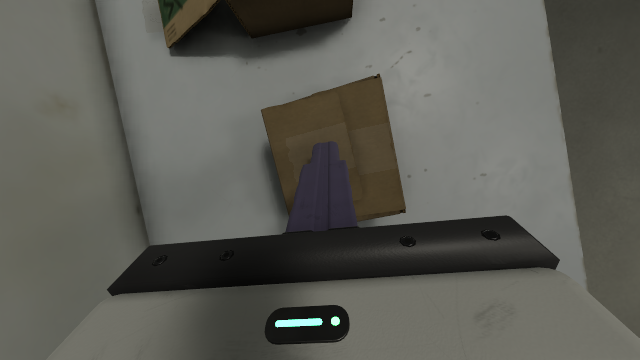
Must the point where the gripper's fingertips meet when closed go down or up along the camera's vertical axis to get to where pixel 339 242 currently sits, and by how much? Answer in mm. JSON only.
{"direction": "down", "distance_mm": 43}

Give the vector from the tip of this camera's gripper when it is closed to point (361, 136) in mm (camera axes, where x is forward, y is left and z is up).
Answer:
(23, -36, 21)

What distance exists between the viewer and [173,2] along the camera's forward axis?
0.970 ft

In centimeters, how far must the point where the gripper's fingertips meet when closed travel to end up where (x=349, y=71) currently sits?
16.6

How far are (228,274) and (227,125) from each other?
302mm

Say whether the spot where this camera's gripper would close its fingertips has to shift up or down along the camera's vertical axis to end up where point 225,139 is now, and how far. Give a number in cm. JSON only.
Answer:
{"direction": "up", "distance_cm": 3.6}

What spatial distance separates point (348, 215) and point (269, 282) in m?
0.05

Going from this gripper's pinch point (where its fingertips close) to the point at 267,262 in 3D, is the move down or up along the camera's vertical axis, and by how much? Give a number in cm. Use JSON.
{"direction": "down", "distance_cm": 4.8}

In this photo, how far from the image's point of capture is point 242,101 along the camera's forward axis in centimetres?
32.6

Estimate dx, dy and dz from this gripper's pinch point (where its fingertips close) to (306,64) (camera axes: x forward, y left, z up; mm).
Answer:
(109, 25, 137)

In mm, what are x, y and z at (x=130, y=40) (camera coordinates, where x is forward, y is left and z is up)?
(336, 279, 205)

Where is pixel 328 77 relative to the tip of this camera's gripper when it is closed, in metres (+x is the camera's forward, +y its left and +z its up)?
(0.107, -0.006, 0.118)

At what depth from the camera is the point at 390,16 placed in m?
0.30

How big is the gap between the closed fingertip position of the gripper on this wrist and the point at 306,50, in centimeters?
19.1

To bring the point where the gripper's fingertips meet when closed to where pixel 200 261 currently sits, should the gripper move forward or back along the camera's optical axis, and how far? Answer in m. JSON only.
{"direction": "back", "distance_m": 0.132}

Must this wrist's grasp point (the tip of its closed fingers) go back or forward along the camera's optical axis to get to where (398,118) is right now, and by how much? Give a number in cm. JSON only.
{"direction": "forward", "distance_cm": 10.2}

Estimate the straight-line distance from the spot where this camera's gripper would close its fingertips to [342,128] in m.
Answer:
0.04

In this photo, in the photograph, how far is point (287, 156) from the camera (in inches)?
9.21

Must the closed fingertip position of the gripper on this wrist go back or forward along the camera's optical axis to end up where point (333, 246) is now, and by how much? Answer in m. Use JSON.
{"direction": "back", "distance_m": 0.134}

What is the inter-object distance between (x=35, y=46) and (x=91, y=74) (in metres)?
0.06
